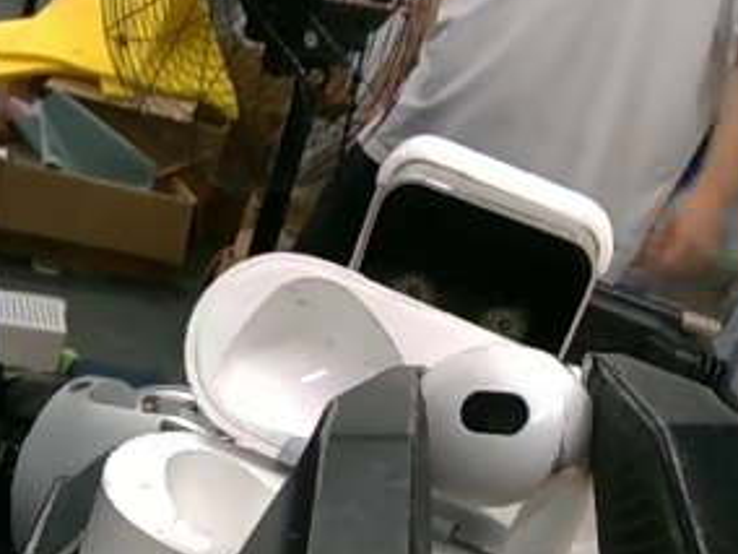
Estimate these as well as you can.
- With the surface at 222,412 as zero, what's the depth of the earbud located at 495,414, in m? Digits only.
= -0.044
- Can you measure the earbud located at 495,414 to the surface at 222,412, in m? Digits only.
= 0.055
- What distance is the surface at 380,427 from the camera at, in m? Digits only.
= 0.085
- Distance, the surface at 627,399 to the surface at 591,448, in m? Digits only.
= 0.011
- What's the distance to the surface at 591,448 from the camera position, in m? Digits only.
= 0.098
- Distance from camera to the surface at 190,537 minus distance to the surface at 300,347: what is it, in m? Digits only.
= -0.035
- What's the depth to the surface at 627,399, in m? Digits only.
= 0.089
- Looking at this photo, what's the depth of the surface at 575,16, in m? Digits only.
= 1.155
